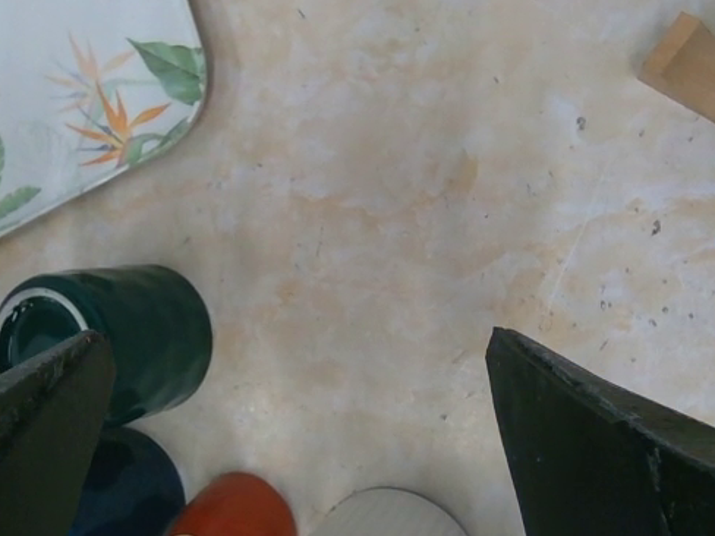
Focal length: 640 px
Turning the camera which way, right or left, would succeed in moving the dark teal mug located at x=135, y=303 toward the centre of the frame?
left
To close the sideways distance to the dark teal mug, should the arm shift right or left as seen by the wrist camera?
left
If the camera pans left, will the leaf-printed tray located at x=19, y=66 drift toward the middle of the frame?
yes
